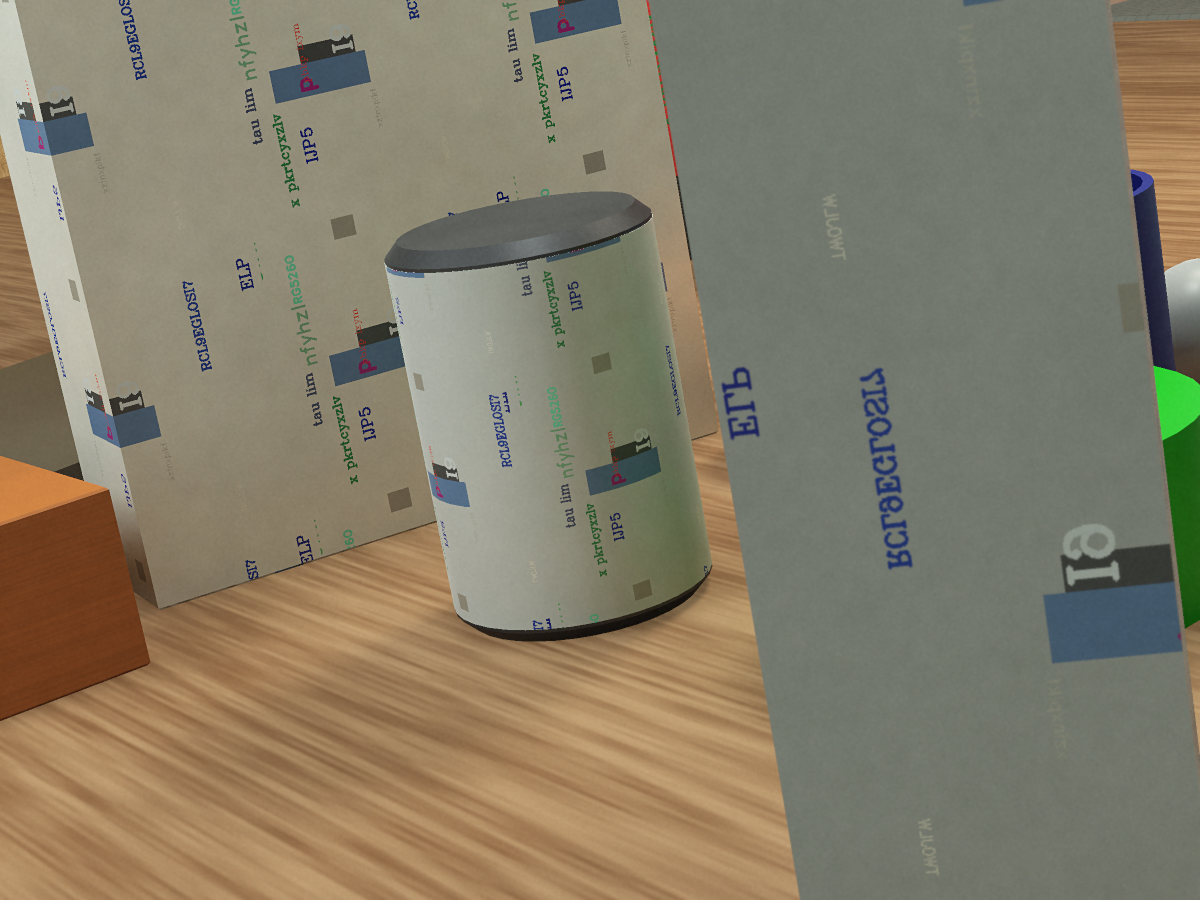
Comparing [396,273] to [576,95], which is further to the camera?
[576,95]

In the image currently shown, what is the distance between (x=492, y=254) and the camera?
0.628m

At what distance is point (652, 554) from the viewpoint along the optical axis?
65.5cm

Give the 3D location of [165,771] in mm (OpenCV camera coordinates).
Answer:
(-110, 82, 616)

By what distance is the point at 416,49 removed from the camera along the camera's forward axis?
0.760 m

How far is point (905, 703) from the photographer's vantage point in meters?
0.317

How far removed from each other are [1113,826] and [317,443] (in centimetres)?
47.8

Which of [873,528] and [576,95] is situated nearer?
[873,528]

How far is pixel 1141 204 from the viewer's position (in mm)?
679

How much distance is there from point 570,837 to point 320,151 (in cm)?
29.1

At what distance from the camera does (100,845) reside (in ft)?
1.893

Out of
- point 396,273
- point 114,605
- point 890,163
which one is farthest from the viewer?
point 114,605

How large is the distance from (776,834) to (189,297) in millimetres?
302

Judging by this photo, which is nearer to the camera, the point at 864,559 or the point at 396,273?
the point at 864,559

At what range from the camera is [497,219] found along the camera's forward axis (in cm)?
66.7

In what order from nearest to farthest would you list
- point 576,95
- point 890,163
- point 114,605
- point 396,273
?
point 890,163
point 396,273
point 114,605
point 576,95

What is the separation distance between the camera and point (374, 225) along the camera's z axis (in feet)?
2.502

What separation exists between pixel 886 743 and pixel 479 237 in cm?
34.6

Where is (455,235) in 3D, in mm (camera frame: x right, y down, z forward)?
(-39, -58, 654)

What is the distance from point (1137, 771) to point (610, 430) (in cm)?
33.9

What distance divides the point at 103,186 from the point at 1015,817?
1.532 ft

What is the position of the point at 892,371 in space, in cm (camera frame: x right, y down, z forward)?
(3.7, -1.0, 30.4)

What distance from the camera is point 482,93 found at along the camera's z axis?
0.773 m
